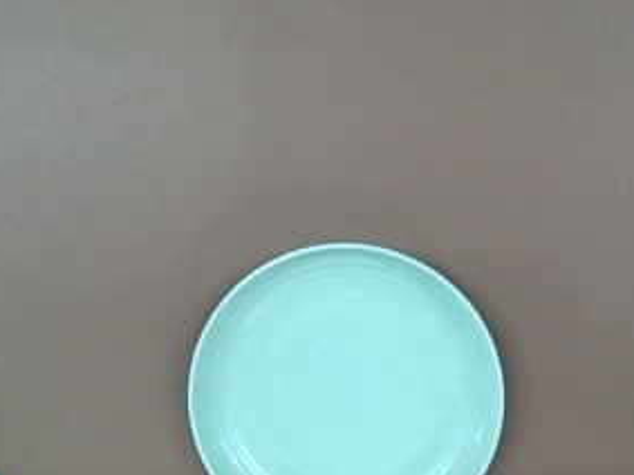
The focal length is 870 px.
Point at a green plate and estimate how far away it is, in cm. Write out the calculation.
Location: (348, 390)
Edge pixels: (189, 398), (502, 398)
Apparent size = 502 − 189 = 313 px
Real size ≈ 19.8 cm
Distance from the camera = focal length × real size ÷ apparent size = 870 × 19.8 ÷ 313 = 55.0 cm
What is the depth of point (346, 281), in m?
0.55
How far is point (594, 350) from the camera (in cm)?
55.9
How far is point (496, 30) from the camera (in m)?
0.54
